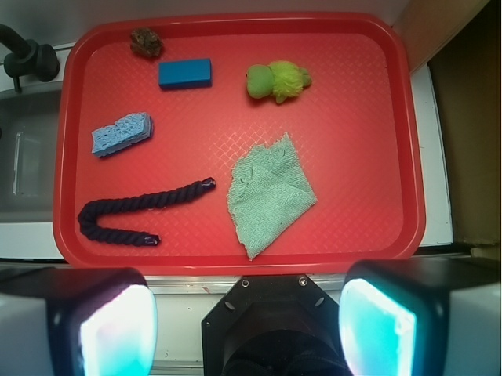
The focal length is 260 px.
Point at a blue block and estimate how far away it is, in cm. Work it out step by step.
Position in the image: (184, 74)
Edges: (159, 76), (211, 72)
Span in the image = sqrt((211 - 159)^2 + (76 - 72)^2) = 52 px
Real span: about 6.1 cm
Distance = focal length * real span / span in the image = 260 * 6.1 / 52 = 30.5 cm
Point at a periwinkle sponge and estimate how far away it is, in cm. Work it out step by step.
Position in the image: (122, 135)
Edges: (92, 147), (151, 120)
Span in the image = sqrt((151 - 92)^2 + (147 - 120)^2) = 65 px
Real span: about 7.4 cm
Distance = focal length * real span / span in the image = 260 * 7.4 / 65 = 29.6 cm
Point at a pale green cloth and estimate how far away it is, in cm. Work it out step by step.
Position in the image: (267, 192)
Edges: (249, 153), (283, 231)
Span in the image = sqrt((283 - 249)^2 + (231 - 153)^2) = 85 px
Real span: about 9.4 cm
Distance = focal length * real span / span in the image = 260 * 9.4 / 85 = 28.8 cm
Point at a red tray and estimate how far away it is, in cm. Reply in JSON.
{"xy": [361, 94], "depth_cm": 29.7}
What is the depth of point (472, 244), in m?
0.262
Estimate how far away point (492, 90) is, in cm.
21.6
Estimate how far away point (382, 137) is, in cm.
29.1
